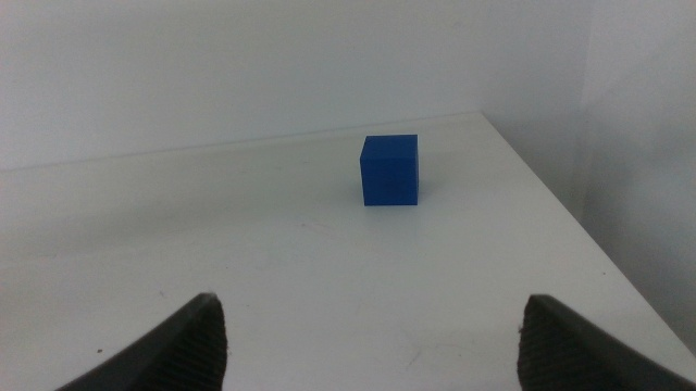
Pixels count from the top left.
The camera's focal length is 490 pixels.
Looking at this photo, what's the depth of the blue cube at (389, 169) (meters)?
0.432 meters
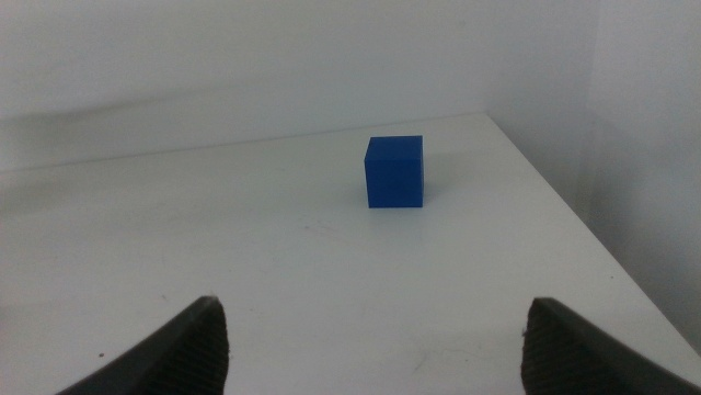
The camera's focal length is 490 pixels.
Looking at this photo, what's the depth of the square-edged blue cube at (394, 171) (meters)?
0.431 meters
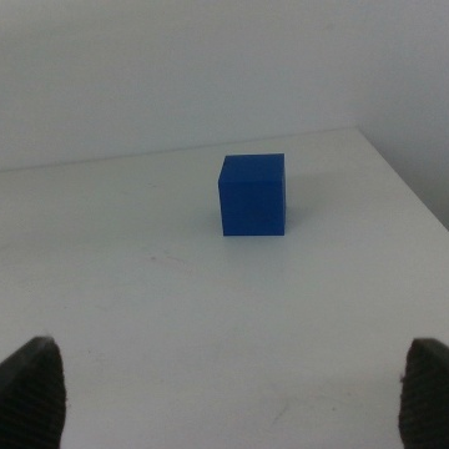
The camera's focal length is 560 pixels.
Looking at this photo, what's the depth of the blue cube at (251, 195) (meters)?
0.431 meters
